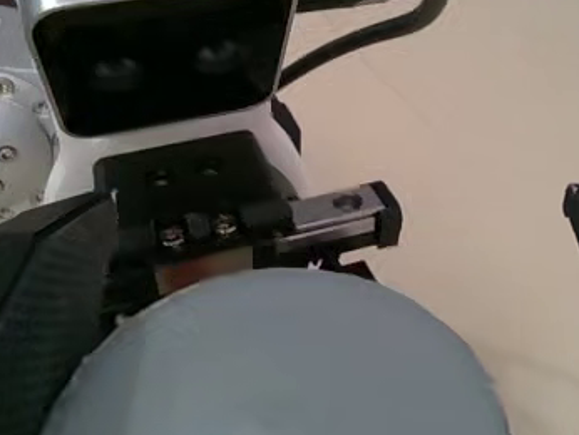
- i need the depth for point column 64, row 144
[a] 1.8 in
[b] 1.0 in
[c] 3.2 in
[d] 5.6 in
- [d]
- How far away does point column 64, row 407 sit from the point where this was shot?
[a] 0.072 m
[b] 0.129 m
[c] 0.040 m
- [a]
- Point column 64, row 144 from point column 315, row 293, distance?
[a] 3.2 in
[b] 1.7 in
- [a]
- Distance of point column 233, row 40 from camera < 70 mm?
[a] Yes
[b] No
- [b]
